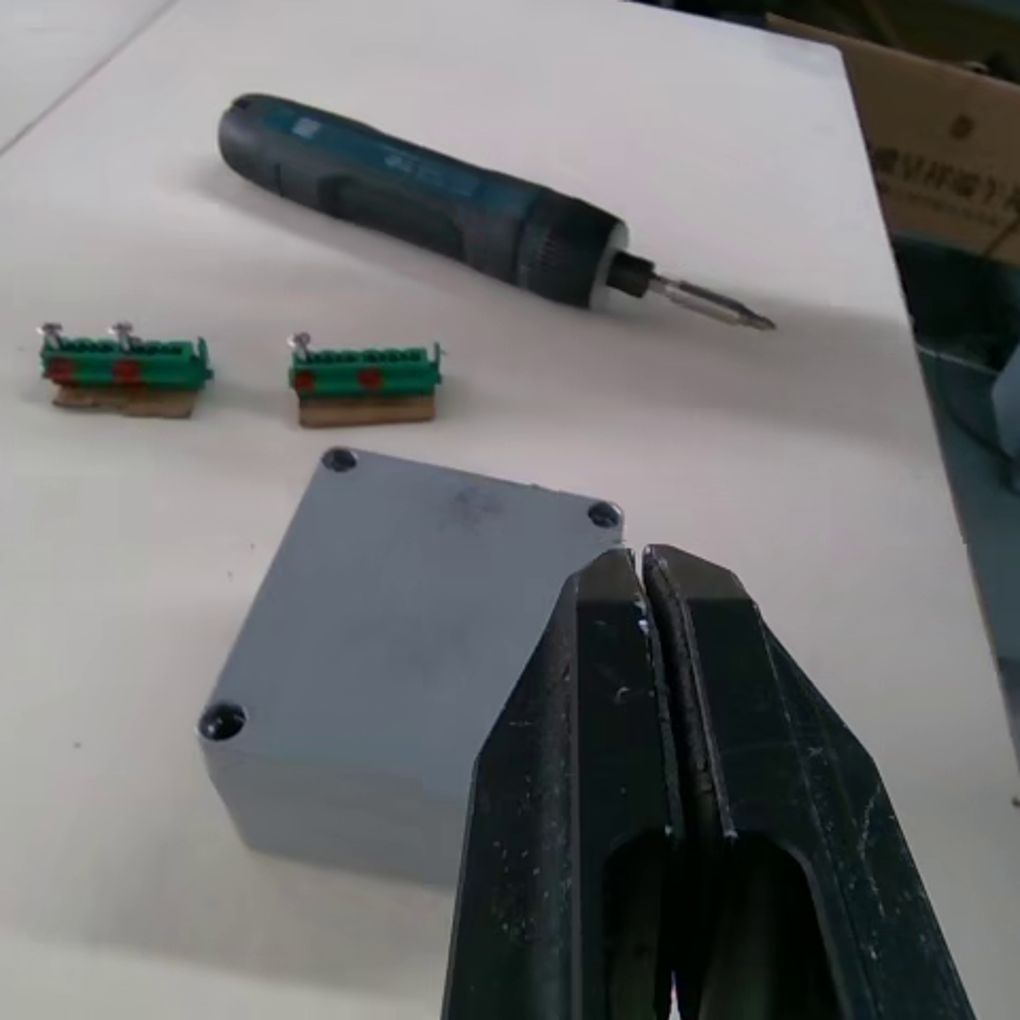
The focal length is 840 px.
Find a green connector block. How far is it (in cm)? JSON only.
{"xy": [396, 370], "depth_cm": 26.9}
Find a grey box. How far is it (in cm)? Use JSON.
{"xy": [411, 589], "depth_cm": 17.1}
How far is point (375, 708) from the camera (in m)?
0.153
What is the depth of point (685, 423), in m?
0.295
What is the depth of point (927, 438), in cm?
31.2
